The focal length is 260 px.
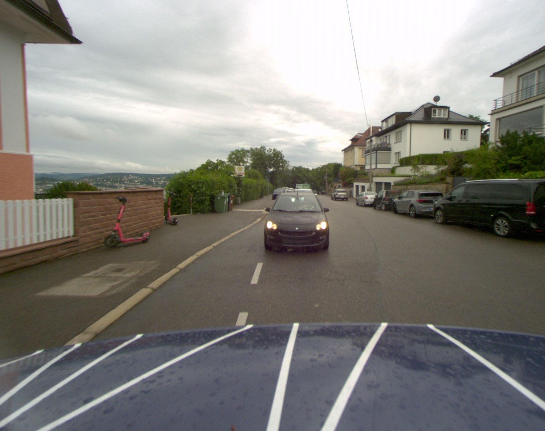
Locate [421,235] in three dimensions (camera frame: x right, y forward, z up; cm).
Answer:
(538, 894, -73)

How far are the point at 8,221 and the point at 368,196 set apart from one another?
22.3 m

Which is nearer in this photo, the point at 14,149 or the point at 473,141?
the point at 14,149

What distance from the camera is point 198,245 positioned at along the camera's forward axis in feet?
25.8

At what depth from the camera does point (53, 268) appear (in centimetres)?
564

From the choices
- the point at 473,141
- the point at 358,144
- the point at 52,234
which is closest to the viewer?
the point at 52,234

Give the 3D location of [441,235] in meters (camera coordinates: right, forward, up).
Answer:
(6.23, 9.07, -0.72)

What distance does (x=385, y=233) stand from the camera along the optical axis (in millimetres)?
9487

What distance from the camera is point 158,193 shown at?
960 cm

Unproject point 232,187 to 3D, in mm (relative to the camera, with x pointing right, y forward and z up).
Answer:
(-2865, 19986, 2163)

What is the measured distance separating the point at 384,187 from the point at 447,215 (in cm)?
2067

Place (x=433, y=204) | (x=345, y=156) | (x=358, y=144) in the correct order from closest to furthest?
(x=433, y=204) < (x=358, y=144) < (x=345, y=156)

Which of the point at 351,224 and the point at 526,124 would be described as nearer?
the point at 351,224

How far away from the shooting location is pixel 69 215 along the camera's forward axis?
238 inches

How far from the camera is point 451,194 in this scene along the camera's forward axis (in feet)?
33.8

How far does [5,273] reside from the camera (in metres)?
4.75

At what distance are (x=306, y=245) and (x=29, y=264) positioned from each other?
538 centimetres

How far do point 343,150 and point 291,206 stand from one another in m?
66.6

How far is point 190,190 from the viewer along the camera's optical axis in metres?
14.0

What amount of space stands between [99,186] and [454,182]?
54.6 meters

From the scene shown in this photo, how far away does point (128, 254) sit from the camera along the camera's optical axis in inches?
270

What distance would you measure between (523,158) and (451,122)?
2611 centimetres

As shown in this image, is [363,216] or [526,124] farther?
[526,124]
